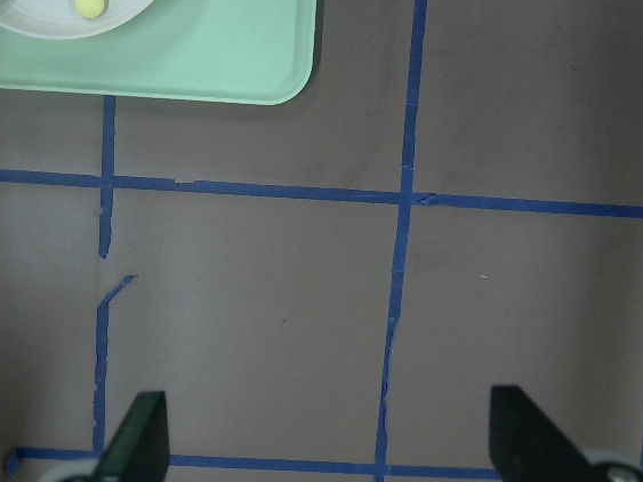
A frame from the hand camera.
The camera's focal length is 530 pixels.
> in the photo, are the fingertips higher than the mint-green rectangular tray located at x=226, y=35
no
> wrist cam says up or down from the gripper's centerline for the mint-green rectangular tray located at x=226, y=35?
up
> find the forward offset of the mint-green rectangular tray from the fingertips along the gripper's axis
0.270 meters
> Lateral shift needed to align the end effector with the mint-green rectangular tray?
0.060 meters left
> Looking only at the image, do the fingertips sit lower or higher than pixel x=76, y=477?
higher
